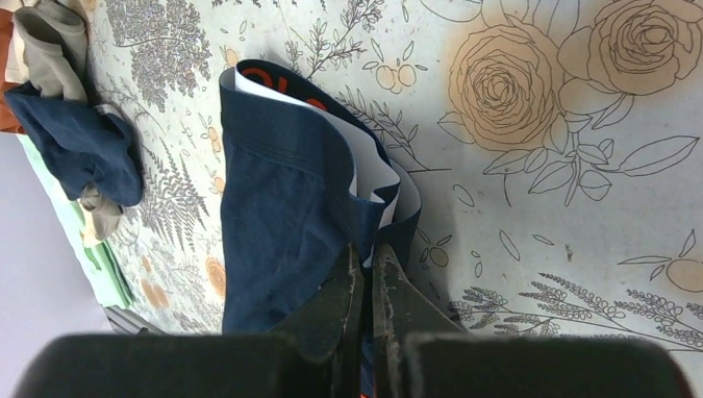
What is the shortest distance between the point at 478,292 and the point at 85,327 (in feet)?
2.561

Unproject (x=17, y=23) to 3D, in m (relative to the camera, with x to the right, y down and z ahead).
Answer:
(-0.239, -0.125, 0.328)

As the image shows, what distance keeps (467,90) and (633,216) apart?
0.065 metres

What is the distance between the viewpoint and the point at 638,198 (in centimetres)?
12.6

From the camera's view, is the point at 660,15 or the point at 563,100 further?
the point at 563,100

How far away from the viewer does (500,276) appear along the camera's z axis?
17.1 cm

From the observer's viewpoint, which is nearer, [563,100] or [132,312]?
[563,100]

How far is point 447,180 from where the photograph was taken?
0.565 feet

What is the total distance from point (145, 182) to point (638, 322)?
0.383 m

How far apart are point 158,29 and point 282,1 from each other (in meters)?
0.126

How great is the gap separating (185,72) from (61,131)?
0.601 feet

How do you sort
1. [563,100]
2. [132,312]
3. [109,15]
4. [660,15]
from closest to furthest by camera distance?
[660,15] → [563,100] → [109,15] → [132,312]

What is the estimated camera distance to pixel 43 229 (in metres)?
0.710

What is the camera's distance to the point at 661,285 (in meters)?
0.130

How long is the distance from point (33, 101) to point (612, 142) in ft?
1.418

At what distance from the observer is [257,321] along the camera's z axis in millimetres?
278

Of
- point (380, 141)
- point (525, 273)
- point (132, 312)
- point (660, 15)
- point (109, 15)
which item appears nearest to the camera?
point (660, 15)

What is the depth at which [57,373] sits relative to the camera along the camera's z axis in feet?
0.110

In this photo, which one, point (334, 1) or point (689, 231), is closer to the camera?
point (689, 231)

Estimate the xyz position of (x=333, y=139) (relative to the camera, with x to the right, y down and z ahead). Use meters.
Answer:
(-0.007, -0.024, 0.180)

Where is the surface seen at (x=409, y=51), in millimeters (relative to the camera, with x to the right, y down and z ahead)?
(21, -53, 162)

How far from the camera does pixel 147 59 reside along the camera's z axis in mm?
310

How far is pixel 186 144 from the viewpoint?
317mm
